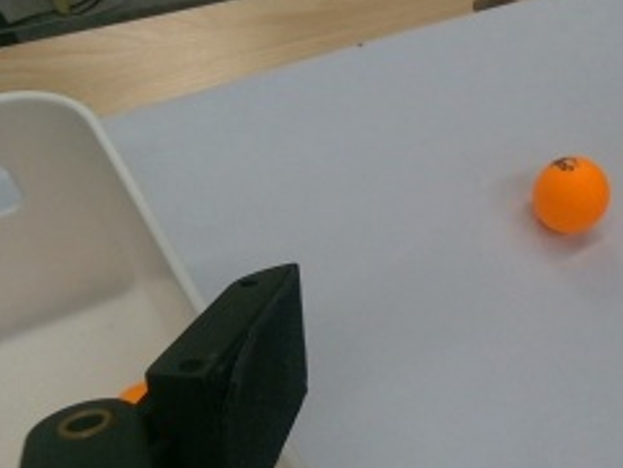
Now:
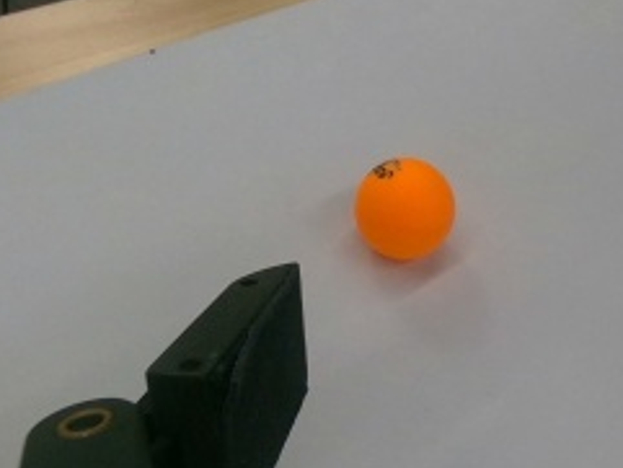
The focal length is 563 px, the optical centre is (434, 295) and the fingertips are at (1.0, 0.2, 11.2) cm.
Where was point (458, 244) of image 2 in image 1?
[608, 225]
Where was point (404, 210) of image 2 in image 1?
[574, 196]
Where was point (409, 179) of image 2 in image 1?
[582, 174]
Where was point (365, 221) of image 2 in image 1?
[541, 200]
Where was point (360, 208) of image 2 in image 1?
[538, 189]
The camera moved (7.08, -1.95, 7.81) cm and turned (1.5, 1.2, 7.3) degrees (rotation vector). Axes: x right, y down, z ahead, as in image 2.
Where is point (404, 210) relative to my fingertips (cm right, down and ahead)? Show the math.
In image 1: (574, 196)
Lens distortion: small
Without the rotation = (574, 196) rotated by (-1.5, -1.2, -7.3) degrees = (548, 195)
Parallax in x = 548 − 404 = 144 px
Pixels from centre = 548 − 434 = 114 px
Depth = (focal length × move right − pixels from centre × move ahead) / parallax = (563 × 7.08 − 114 × 7.81) / 144 = (3986.04 − 890.34) / 144 = 3095.7 / 144 = 21.5 cm
Right of the camera = (x − centre x) × depth / focal length = (404 − 434) × 21.5 / 563 = -1.1 cm
Down from the camera = (y − centre y) × depth / focal length = (210 − 295) × 21.5 / 563 = -3.2 cm
Offset = (right, down, depth) − fingertips = (-1.1, -3.2, 21.5) − (1.0, 0.2, 11.2) = (-2.1, -3.4, 10.3) cm
Would the fingertips close on that exact spot? no
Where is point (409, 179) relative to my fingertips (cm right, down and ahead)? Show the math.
In image 1: (582, 174)
Lens distortion: small
Without the rotation = (582, 174) rotated by (-1.5, -1.2, -7.3) degrees = (553, 173)
Parallax in x = 553 − 409 = 144 px
Pixels from centre = 553 − 434 = 119 px
Depth = (focal length × move right − pixels from centre × move ahead) / parallax = (563 × 7.08 − 119 × 7.81) / 144 = (3986.04 − 929.39) / 144 = 3056.65 / 144 = 21.2 cm
Right of the camera = (x − centre x) × depth / focal length = (409 − 434) × 21.2 / 563 = -0.9 cm
Down from the camera = (y − centre y) × depth / focal length = (179 − 295) × 21.2 / 563 = -4.4 cm
Offset = (right, down, depth) − fingertips = (-0.9, -4.4, 21.2) − (1.0, 0.2, 11.2) = (-1.9, -4.6, 10.0) cm
Would the fingertips close on that exact spot? no
